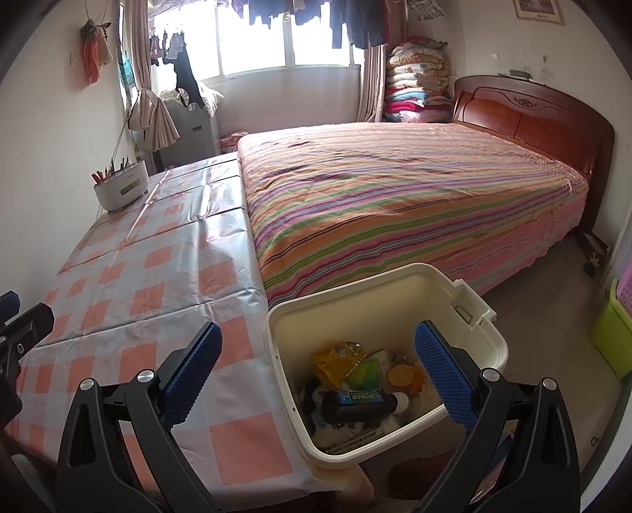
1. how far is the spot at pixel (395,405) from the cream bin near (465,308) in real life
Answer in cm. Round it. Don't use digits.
fourteen centimetres
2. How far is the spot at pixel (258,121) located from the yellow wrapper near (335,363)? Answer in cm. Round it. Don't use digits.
two hundred sixty-nine centimetres
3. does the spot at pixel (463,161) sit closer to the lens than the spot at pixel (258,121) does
yes
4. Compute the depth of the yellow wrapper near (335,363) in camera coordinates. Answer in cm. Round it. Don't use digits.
twenty-eight centimetres
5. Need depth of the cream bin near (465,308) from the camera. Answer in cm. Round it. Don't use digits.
twenty-four centimetres
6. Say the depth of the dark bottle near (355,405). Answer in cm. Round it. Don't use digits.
twenty-two centimetres
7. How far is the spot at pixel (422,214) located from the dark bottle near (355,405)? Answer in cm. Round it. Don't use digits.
thirty-four centimetres
